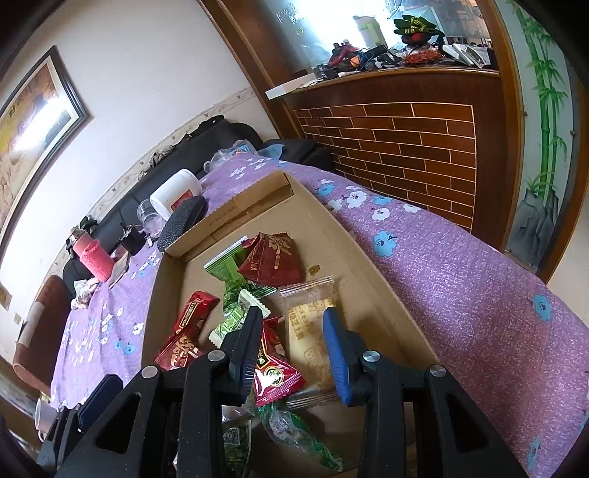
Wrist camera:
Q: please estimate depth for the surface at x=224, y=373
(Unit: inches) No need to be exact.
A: 3 in
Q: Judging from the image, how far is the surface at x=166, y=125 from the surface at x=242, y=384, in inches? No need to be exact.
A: 71 in
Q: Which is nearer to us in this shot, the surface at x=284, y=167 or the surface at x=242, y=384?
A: the surface at x=242, y=384
